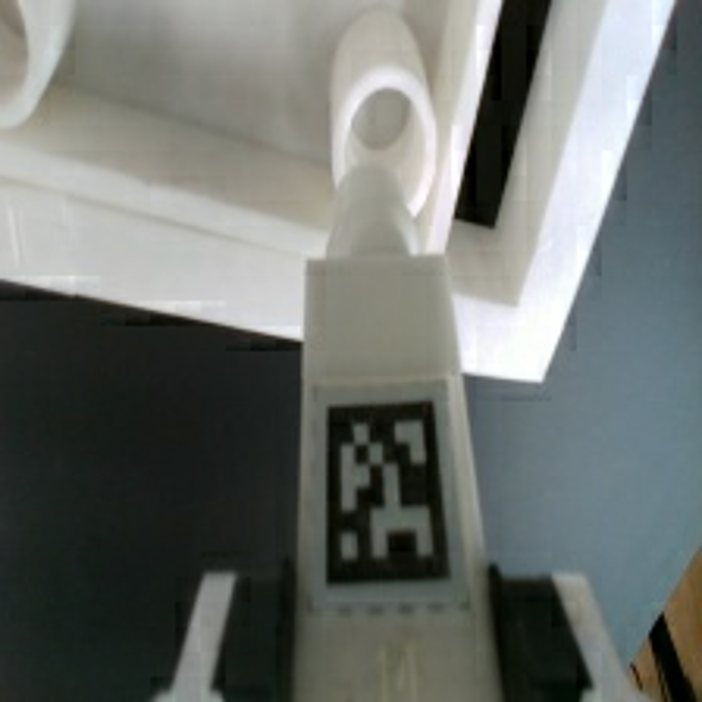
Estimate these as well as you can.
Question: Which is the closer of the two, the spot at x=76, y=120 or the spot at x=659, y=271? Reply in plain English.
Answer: Looks like the spot at x=76, y=120.

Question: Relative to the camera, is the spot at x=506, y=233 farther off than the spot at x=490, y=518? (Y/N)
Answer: N

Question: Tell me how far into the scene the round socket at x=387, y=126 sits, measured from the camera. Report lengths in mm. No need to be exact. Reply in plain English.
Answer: Roughly 177 millimeters from the viewpoint.

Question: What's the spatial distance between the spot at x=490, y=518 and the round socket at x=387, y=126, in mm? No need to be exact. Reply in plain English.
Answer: Approximately 147 millimeters.

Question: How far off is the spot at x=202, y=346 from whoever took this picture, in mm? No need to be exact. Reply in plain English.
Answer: Somewhere near 213 millimeters.

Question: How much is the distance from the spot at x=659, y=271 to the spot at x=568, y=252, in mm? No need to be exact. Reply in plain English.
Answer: They're about 74 millimeters apart.

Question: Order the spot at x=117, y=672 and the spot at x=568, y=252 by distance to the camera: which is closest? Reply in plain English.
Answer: The spot at x=568, y=252 is in front.

